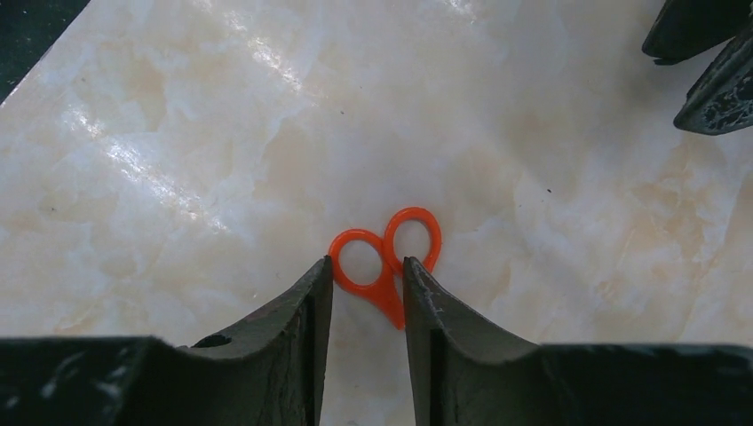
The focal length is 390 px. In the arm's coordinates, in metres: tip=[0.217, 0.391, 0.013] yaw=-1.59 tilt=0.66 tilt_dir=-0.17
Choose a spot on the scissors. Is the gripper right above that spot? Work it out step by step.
Scissors: pixel (388, 292)
Spot straight below the gripper: (365, 264)
Error right in the image ≈ 0.009 m
Error up in the image ≈ -0.013 m
Image right, in the arm's axes = (cos(yaw), sin(yaw)) = (cos(-1.59), sin(-1.59)) = (-0.019, -1.000)
Image up, in the arm's axes = (-sin(yaw), cos(yaw)) = (1.000, -0.019)
Move = error right × image right + error up × image up = 0.009 × (-0.019, -1.000) + (-0.013) × (1.000, -0.019) = (-0.013, -0.009) m
Goal = tip + move = (0.217, 0.391) + (-0.013, -0.009) = (0.204, 0.382) m
Distance to move = √((-0.013)² + (-0.009)²) = 0.016 m
Lined up (within 0.02 m)? 0.016 < 0.02, so yes
